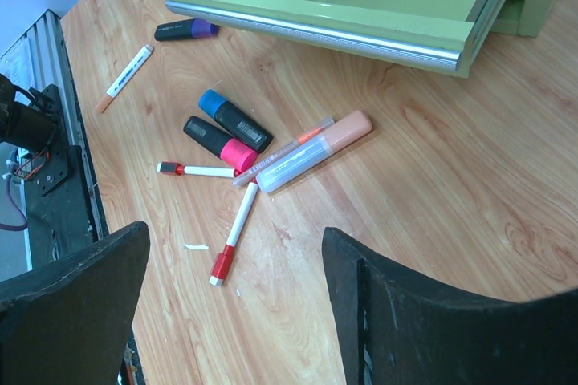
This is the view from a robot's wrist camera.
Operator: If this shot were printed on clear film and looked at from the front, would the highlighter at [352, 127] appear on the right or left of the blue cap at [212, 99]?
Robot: right
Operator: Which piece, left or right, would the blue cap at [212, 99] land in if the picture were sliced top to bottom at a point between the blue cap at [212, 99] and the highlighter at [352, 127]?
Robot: left
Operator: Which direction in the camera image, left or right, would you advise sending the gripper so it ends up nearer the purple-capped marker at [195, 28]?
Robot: left
